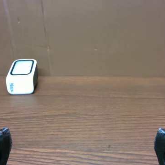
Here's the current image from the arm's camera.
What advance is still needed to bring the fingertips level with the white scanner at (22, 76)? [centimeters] approx. 38.4 cm
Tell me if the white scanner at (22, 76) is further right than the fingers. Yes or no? no
